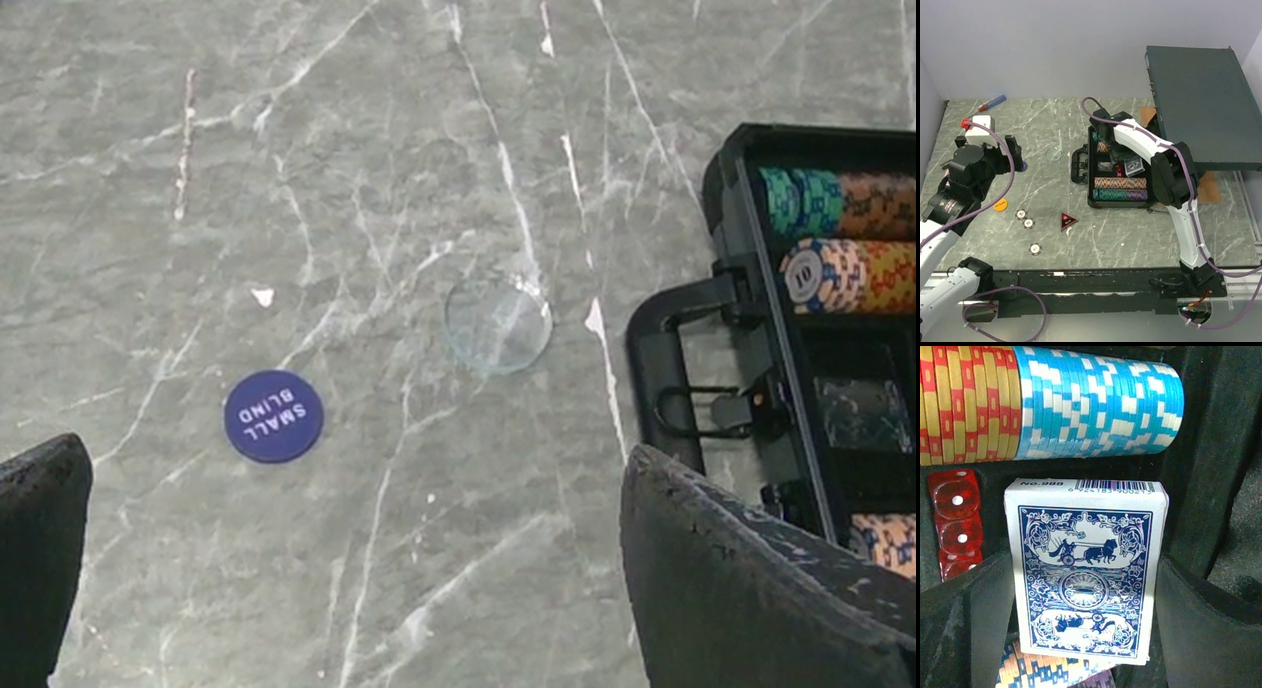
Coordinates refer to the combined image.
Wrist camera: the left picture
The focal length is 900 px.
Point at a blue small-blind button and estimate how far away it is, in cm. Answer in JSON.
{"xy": [273, 414], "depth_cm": 44.1}
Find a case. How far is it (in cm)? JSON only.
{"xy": [739, 264], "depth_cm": 45.6}
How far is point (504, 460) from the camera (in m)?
0.446
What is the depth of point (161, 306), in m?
0.462
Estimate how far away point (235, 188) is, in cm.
49.8
